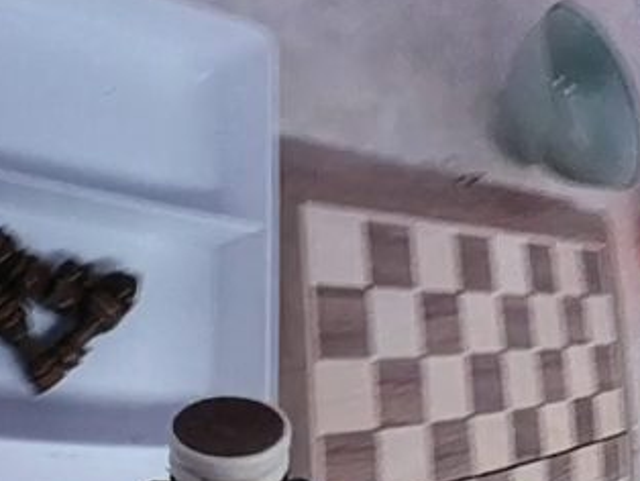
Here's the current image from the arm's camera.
<question>Is pixel (221,3) less than 200 mm from the camera? Format: JSON</question>
<answer>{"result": false}</answer>
<question>Which object has the greater depth, pixel (17,217) or pixel (237,58)? Format: JSON</question>
<answer>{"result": "pixel (237,58)"}</answer>
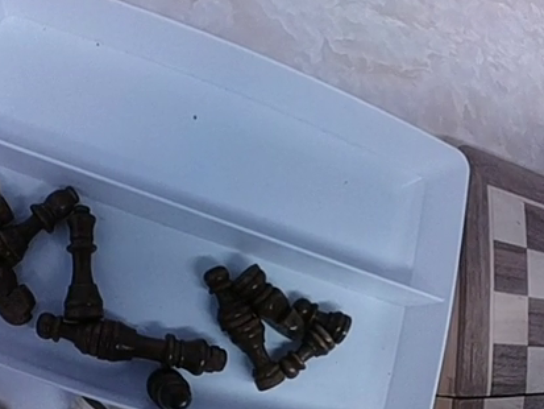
<question>Is pixel (215,127) less than 90 mm from the camera? Format: JSON</question>
<answer>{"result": false}</answer>
<question>Which object has the greater depth, pixel (395,197) or pixel (252,306)? Format: JSON</question>
<answer>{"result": "pixel (395,197)"}</answer>
